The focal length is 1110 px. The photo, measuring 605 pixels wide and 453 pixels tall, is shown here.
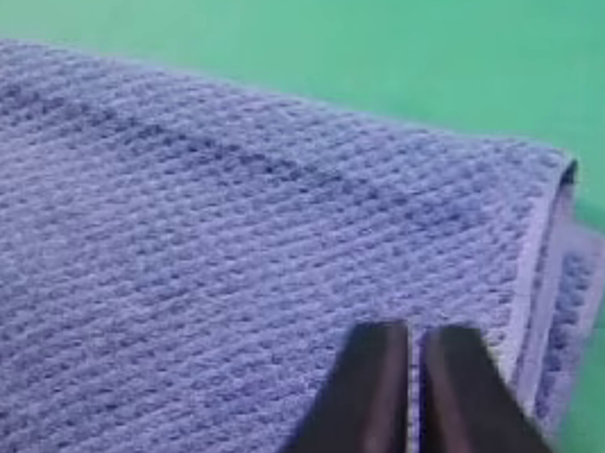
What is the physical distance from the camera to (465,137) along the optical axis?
47.9 centimetres

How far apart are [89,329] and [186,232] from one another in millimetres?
53

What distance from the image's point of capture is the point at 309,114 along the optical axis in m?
0.49

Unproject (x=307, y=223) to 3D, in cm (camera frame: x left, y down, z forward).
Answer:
(-0.2, -0.1, 46.8)

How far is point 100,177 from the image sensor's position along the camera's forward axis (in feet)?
1.60

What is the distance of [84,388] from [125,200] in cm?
8.1

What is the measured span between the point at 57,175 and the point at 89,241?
0.04 meters

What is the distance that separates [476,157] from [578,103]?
73 mm

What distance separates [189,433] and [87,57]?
0.18 metres

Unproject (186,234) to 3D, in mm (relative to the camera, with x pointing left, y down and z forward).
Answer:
(47, 3, 469)

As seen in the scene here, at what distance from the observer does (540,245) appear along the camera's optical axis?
43.2cm

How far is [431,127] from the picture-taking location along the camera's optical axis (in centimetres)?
50.5

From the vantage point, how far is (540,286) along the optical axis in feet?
1.46

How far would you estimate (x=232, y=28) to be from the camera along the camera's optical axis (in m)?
0.55

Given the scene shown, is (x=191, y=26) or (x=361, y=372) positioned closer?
(x=361, y=372)

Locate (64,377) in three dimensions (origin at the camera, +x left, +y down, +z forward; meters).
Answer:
(0.089, 0.056, 0.446)

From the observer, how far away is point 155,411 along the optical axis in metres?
0.43

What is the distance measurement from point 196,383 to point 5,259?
98 mm

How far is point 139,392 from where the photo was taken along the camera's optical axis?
0.44m
